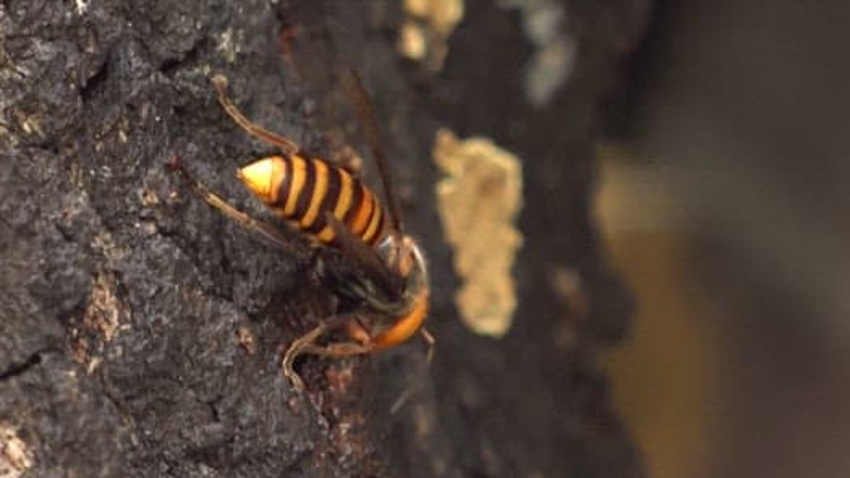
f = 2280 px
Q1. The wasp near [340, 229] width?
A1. 11 mm

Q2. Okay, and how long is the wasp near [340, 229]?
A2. 34 mm

